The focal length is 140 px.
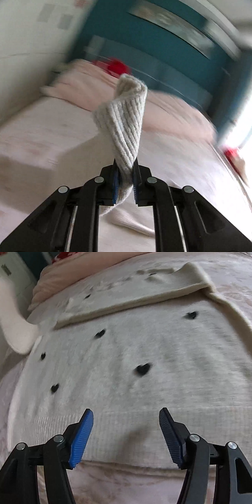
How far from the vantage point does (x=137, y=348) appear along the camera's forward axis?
0.584ft

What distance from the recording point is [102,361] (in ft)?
0.619

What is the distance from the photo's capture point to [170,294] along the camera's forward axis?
0.222 meters

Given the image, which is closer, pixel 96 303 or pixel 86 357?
pixel 86 357

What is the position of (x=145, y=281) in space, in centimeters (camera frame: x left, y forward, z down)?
(-5.3, 30.1, -25.9)

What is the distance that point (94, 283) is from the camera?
1.613ft

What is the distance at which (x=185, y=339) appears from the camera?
6.23 inches

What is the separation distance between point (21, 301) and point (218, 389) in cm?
197.2

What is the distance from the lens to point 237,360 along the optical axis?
11.6cm

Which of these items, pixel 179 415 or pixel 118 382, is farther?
pixel 118 382

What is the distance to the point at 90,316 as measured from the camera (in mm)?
281

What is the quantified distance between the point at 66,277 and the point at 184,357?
91.9 cm

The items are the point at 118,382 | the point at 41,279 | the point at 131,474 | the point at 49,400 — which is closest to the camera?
the point at 131,474

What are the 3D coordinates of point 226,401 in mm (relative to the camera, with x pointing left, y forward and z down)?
(-95, 103, 22)

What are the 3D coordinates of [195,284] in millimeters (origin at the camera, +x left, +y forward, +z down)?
(-139, 203, -188)

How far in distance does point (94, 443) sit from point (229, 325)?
232 millimetres

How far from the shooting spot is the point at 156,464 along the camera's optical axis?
103 mm

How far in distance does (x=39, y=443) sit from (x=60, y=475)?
6.12 inches

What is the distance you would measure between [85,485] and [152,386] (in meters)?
0.139

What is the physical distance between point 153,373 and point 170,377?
0.020m

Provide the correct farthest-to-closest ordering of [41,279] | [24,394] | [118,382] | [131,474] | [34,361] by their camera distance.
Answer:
1. [41,279]
2. [34,361]
3. [24,394]
4. [118,382]
5. [131,474]

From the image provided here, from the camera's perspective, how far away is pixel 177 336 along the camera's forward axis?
0.546ft

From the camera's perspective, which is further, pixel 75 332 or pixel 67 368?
pixel 75 332
